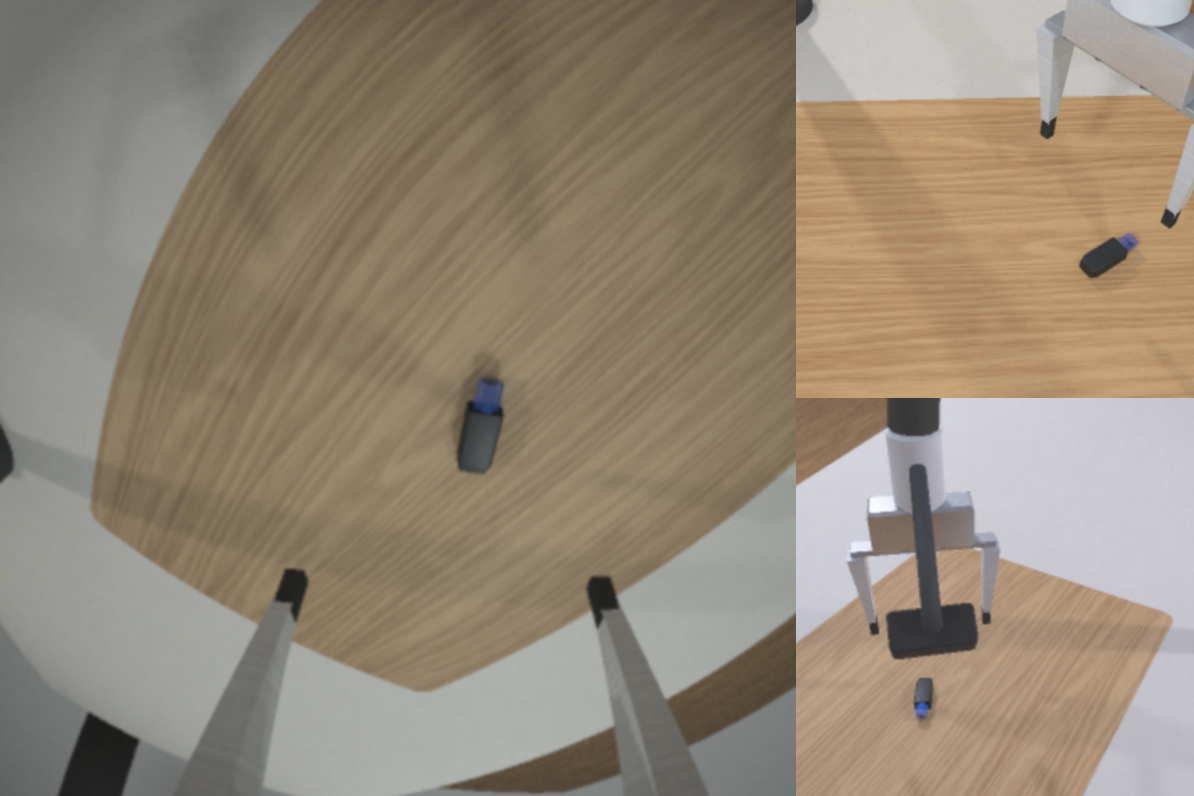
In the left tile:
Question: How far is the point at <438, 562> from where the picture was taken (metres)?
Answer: It's about 0.266 m away.

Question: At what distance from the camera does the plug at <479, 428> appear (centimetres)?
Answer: Close to 20.0 cm.

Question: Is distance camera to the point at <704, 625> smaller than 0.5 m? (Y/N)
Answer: Y.

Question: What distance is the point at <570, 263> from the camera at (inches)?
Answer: It's about 6.7 in away.

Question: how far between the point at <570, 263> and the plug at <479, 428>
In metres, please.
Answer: They're about 0.090 m apart.

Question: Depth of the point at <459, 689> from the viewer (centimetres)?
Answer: Roughly 36.1 cm.

